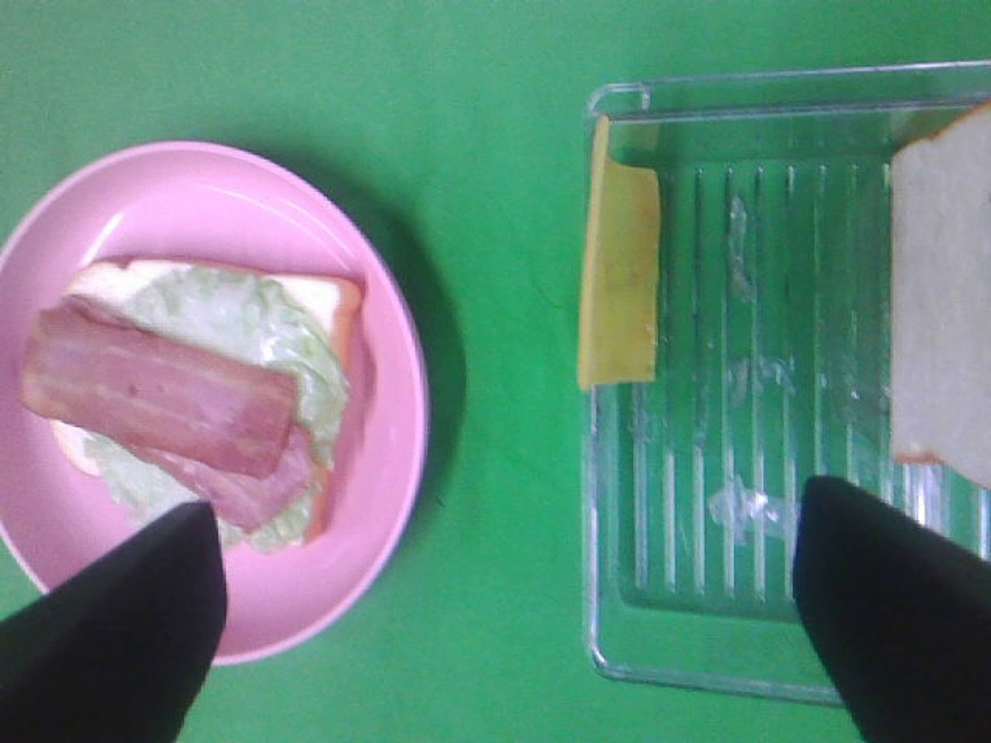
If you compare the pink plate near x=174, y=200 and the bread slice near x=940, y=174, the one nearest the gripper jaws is the bread slice.
